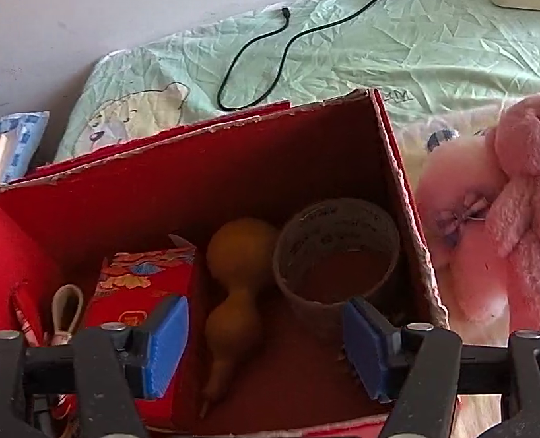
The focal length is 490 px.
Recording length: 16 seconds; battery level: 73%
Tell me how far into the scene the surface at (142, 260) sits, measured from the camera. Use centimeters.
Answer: 35.9 cm
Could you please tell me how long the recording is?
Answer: The recording is 16 seconds long.
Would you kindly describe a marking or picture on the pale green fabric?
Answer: The fabric has a cartoon animal that looks like a bear printed on it.
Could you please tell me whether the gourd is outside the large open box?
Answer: No, it's inside.
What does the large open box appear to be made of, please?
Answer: Cardboard
